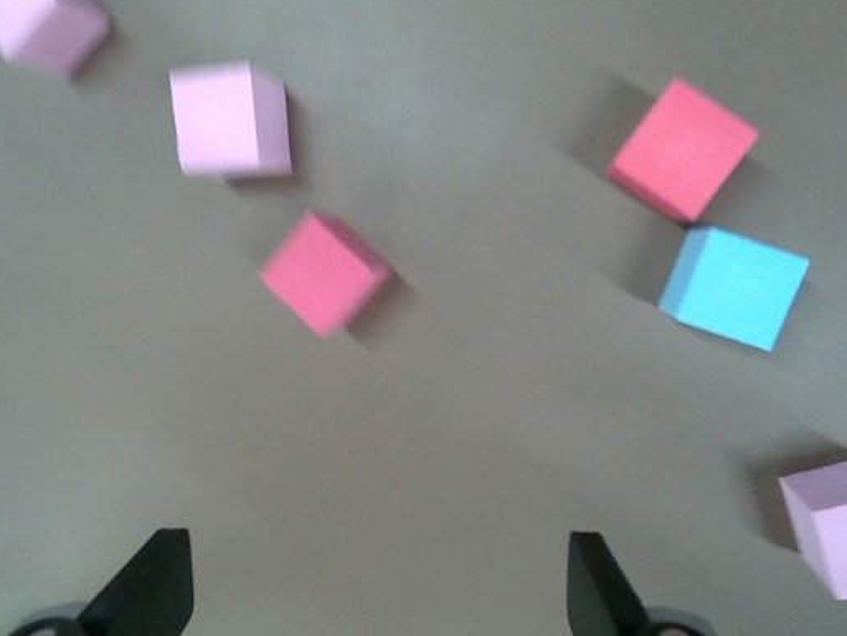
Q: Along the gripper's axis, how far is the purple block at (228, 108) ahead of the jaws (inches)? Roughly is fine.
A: Roughly 11 in
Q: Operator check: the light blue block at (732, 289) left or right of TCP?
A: Right
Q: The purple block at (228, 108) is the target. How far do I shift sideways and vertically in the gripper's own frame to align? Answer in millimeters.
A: Left 121 mm, up 187 mm
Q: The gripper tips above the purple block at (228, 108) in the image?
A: No
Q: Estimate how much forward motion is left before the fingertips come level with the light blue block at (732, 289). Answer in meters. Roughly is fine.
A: Roughly 0.23 m
